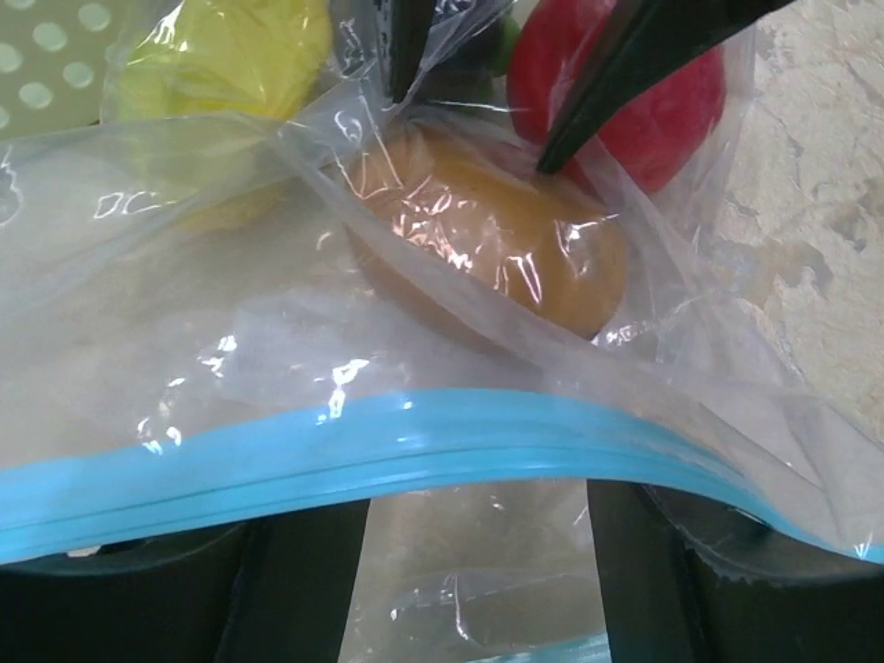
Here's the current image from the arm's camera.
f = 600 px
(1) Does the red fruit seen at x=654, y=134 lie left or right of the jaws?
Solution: Going by the photo, right.
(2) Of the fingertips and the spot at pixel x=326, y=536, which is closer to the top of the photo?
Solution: The fingertips are closer to the top edge than the spot at pixel x=326, y=536.
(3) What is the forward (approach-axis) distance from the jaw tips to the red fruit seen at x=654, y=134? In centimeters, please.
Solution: 8.0 cm or so.
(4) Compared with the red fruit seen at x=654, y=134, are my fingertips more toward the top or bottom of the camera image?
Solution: The fingertips are closer to the bottom edge than the red fruit seen at x=654, y=134.
